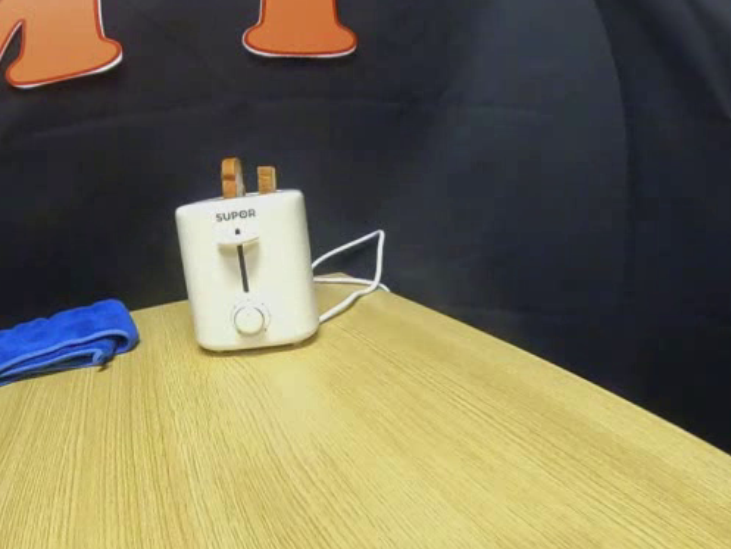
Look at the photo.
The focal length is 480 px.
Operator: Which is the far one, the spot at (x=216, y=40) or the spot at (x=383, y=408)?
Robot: The spot at (x=216, y=40), I'd say.
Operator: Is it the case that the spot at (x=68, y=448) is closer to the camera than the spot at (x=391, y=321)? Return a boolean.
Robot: true
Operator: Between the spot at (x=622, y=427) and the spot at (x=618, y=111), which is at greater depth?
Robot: The spot at (x=618, y=111) is further.
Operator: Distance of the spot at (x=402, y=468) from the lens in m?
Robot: Roughly 0.258m.
